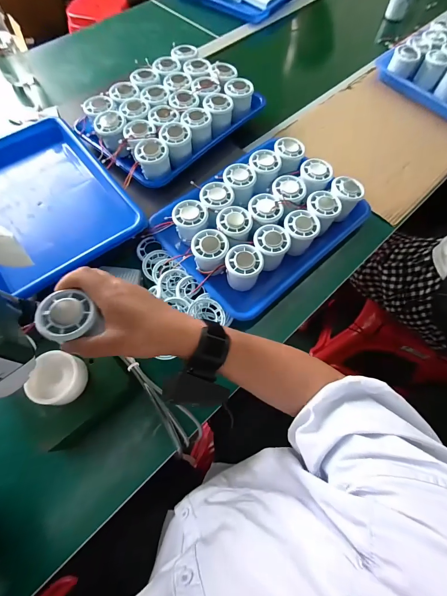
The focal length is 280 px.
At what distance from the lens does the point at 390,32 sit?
86.1cm

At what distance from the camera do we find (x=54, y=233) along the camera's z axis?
489mm

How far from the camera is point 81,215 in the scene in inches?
20.44

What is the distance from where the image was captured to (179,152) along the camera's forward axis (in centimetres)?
51.1

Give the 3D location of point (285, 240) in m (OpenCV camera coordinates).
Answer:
(0.097, -0.090, 0.435)

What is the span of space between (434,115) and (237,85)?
1.538 feet

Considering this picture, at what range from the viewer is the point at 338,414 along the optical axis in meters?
0.29

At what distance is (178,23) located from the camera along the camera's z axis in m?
0.82

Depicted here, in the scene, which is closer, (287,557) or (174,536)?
(287,557)

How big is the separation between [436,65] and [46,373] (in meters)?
0.99

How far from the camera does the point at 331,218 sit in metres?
0.46

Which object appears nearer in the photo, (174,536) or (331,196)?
(174,536)

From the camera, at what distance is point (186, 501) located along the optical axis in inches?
14.04

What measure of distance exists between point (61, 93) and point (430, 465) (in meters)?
0.99

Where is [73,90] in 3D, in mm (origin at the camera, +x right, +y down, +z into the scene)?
(-379, -526, 717)

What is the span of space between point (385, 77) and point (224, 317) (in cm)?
72.7

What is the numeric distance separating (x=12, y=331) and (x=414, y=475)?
0.987ft

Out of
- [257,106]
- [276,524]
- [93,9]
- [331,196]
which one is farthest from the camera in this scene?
[93,9]

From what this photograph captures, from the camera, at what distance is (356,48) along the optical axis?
5.279ft

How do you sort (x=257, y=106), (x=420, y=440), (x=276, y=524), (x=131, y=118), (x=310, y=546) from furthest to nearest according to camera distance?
1. (x=257, y=106)
2. (x=131, y=118)
3. (x=420, y=440)
4. (x=276, y=524)
5. (x=310, y=546)

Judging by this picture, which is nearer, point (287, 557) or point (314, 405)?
point (287, 557)

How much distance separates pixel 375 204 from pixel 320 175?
5.52 inches

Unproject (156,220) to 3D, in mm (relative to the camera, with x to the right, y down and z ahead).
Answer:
(-117, -136, 493)
